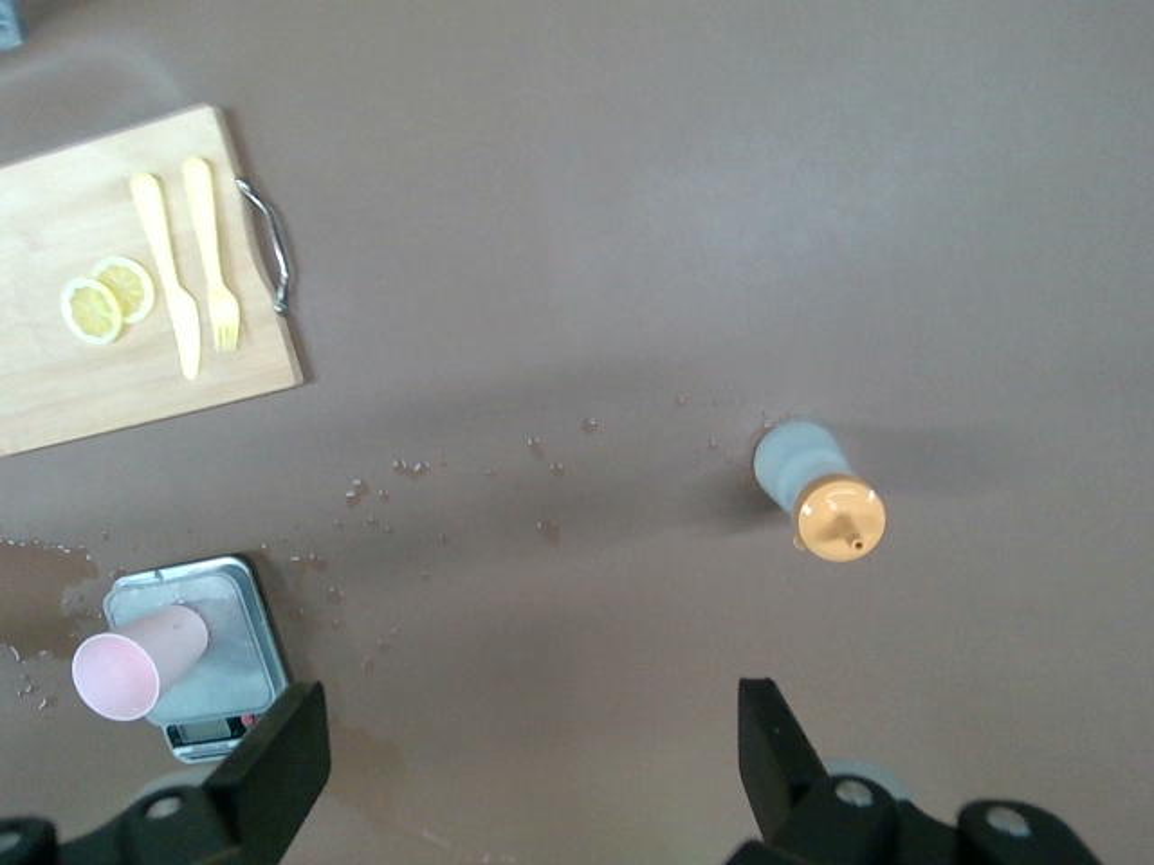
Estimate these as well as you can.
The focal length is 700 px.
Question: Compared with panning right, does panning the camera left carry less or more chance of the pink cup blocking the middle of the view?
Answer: More.

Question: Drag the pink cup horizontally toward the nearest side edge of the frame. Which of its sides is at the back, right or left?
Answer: Right.

